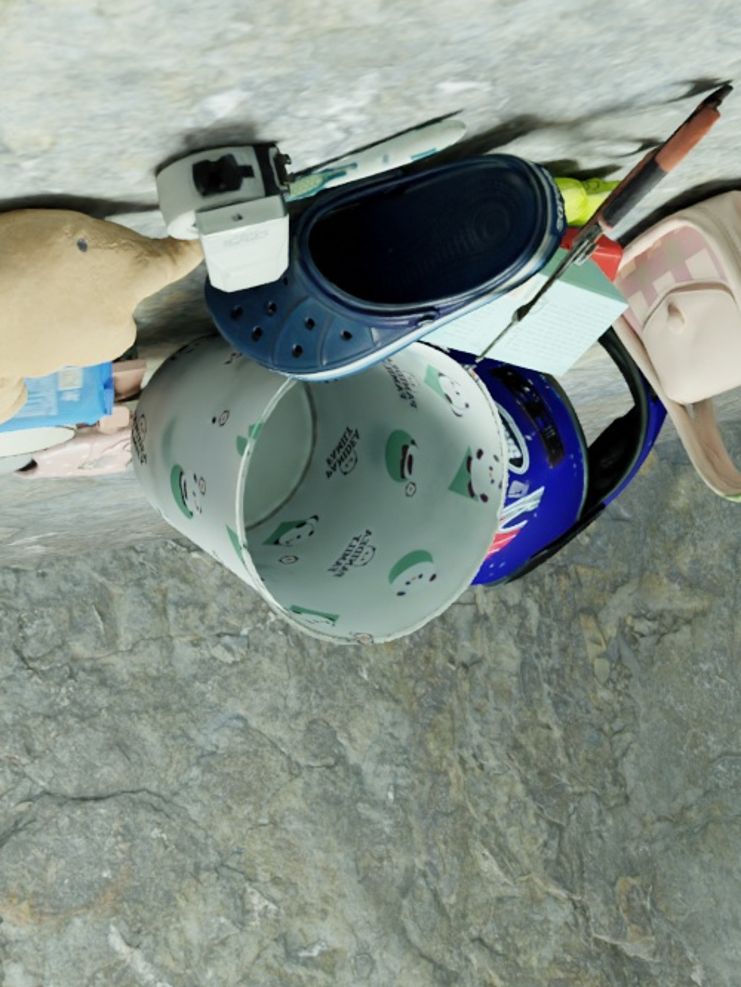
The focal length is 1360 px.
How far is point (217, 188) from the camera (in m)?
0.734
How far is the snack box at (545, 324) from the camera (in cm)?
92.9
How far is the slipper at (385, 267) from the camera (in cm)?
84.1
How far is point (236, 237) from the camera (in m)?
0.750
